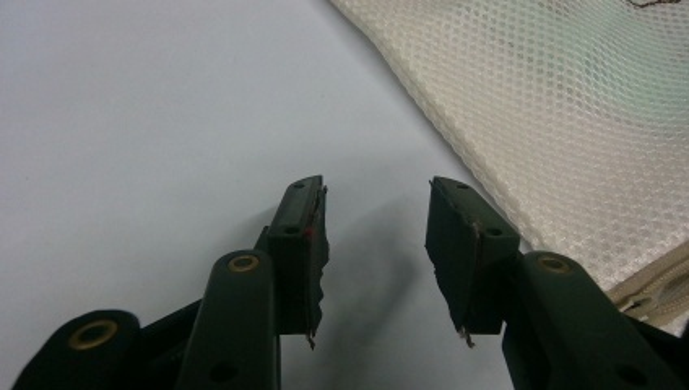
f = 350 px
Relative to the camera, point (x=569, y=21) sits at a depth of 160mm.
Looking through the camera, point (x=82, y=85) is about 143mm away.
Along the camera's viewing axis, point (x=330, y=251) is 116mm out.
Point (x=322, y=140) lies at a distance from point (x=156, y=70) of about 79mm.
